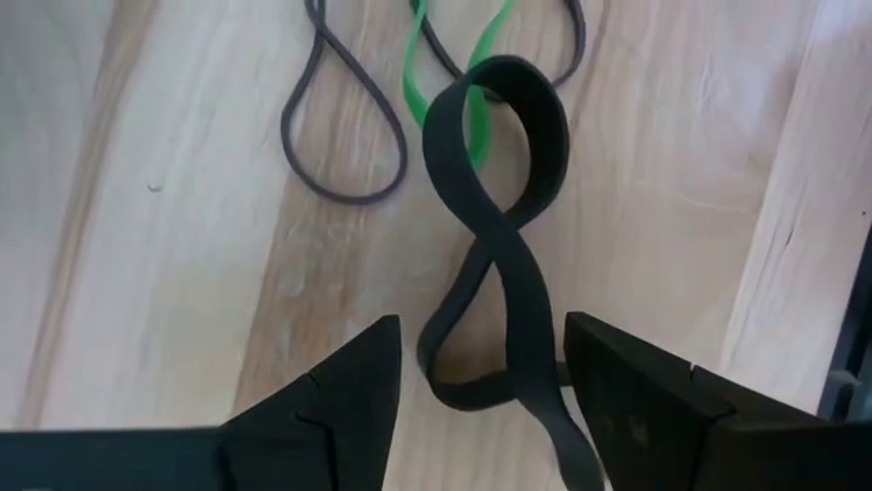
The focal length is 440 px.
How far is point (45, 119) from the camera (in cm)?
10.2
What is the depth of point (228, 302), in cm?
11.3
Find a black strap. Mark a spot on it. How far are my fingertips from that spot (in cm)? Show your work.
Where the fingertips would meet: pixel (480, 328), depth: about 11.0 cm
Black strap: pixel (337, 198), depth: about 11.4 cm
Ahead = object depth - fingertip depth = 11.4 - 11.0 = 0.4 cm
Right of the fingertips: about -3.7 cm
Down from the fingertips: about -3.3 cm
Total distance = sqrt(ahead^2 + right^2 + down^2) = sqrt(0.4^2 + (-3.7)^2 + (-3.3)^2) = 5.0 cm
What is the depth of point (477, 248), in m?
0.119
